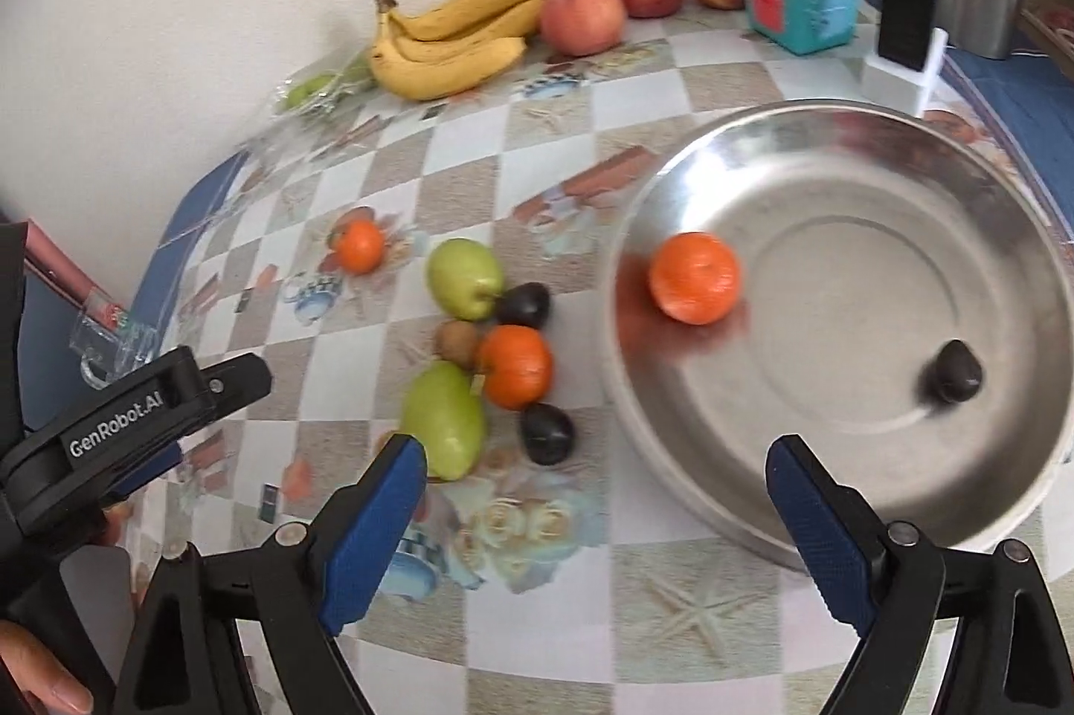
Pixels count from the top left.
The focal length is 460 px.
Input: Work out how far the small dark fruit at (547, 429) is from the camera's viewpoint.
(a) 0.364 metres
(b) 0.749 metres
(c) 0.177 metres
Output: (c)
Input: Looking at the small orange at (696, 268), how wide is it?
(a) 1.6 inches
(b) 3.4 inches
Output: (a)
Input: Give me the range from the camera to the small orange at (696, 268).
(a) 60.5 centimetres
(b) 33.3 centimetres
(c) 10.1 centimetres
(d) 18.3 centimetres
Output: (d)
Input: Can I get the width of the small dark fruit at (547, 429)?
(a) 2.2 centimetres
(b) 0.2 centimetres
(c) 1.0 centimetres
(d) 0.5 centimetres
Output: (a)
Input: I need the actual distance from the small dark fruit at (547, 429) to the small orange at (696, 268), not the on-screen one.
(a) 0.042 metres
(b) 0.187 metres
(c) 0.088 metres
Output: (c)
